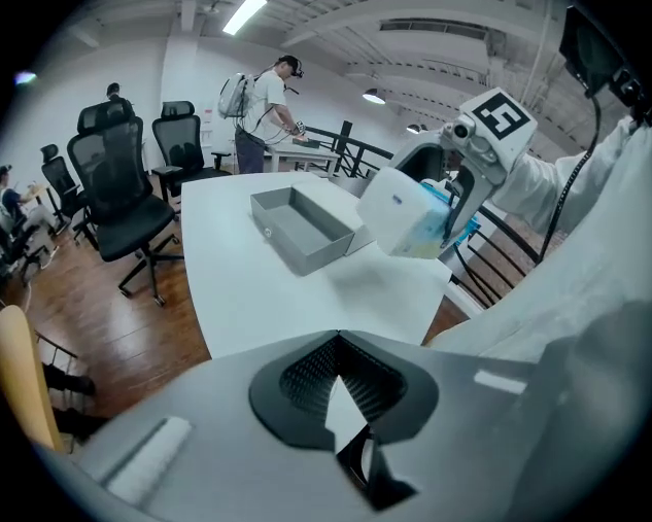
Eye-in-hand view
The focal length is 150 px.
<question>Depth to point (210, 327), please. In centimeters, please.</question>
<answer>Approximately 18.1 centimeters.</answer>
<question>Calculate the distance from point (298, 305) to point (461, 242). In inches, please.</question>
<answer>About 34.2 inches.</answer>
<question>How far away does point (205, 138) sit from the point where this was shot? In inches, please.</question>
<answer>About 78.6 inches from the camera.</answer>
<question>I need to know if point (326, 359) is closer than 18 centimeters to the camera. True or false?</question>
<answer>true</answer>
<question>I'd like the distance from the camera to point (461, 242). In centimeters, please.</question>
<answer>64.8 centimeters, roughly.</answer>
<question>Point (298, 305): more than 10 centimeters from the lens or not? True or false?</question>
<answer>true</answer>
